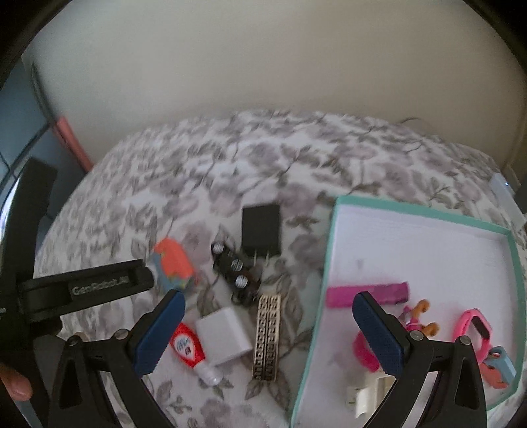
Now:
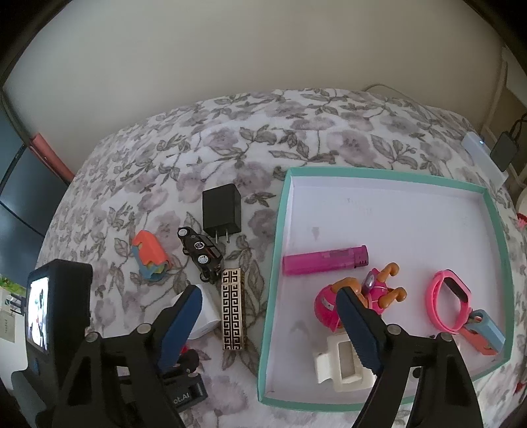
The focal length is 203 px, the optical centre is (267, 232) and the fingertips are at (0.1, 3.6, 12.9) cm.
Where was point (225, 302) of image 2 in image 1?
[261, 330]
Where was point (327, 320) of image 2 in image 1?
[369, 355]
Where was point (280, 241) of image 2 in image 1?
[327, 271]
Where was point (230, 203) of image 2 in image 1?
[274, 224]
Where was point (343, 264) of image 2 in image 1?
[385, 300]
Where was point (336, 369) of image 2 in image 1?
[372, 404]
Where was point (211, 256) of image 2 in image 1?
[250, 279]
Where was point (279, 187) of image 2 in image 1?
[323, 213]
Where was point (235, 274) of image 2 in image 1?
[274, 301]
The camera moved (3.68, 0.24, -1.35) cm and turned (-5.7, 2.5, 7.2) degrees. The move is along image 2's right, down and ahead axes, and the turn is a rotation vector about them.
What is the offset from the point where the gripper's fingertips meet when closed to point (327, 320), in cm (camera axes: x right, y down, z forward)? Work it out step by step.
Match in image 1: (369, 355)
Lens distortion: too large to triangulate
Depth: about 13.8 cm
Right of the camera: about 4.6 cm
Down from the camera: about 6.6 cm
Offset = (right, down, depth) - fingertips = (4.6, 6.6, 13.8) - (0.1, 3.6, 12.9) = (4.5, 3.0, 0.9) cm
Between the fingers? no
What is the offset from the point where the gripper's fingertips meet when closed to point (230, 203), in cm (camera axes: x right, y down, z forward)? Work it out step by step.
Match in image 1: (274, 224)
Lens distortion: small
With the camera's turn undone = (274, 224) rotated by (5.7, -2.5, -7.2) degrees = (263, 203)
Disparity in x = 263 - 230 = 33 px
Pixels from centre = 263 - 267 = -4 px
Depth = (focal length * move right - pixels from centre * move ahead) / disparity = (203 * 3.68 - (-4) * (-1.35)) / 33 = (747.04 - 5.4) / 33 = 741.64 / 33 = 22.5 cm
Right of the camera = (x - centre x) * depth / focal length = (230 - 267) * 22.5 / 203 = -4.1 cm
Down from the camera = (y - centre y) * depth / focal length = (203 - 232) * 22.5 / 203 = -3.2 cm
Offset = (right, down, depth) - fingertips = (-4.1, -3.2, 22.5) - (0.1, 3.6, 12.9) = (-4.2, -6.8, 9.6) cm
Between the fingers? no
